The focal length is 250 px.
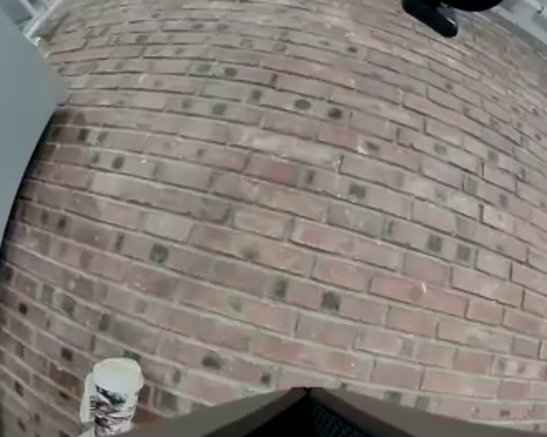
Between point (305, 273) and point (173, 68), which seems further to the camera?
point (173, 68)

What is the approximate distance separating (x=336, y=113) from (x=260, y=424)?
1.964 feet

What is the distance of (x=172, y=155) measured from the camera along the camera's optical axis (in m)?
0.547

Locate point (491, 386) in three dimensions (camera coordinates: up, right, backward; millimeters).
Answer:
(-369, 501, -367)

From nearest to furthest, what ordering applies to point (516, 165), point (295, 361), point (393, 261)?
point (295, 361)
point (393, 261)
point (516, 165)

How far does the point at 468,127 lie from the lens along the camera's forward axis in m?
0.545

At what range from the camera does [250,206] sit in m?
0.505

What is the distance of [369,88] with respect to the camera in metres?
0.577

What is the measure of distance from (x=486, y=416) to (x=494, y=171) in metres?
0.615

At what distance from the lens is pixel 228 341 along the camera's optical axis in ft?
1.428

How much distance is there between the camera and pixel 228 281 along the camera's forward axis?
0.467 m

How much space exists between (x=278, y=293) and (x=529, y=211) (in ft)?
2.252

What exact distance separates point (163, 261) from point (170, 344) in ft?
0.541

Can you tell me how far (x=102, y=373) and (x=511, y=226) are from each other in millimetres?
921

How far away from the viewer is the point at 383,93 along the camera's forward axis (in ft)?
1.877

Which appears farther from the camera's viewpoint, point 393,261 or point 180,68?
point 180,68

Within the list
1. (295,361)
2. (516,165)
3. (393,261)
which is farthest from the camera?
(516,165)

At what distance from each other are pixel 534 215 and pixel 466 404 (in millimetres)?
528

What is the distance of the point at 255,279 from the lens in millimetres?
465

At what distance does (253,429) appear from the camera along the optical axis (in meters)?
0.061

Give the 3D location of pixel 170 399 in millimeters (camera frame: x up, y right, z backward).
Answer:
(-349, -218, -407)

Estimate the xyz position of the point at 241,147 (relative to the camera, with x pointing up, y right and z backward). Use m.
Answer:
(0.153, -0.068, -0.543)
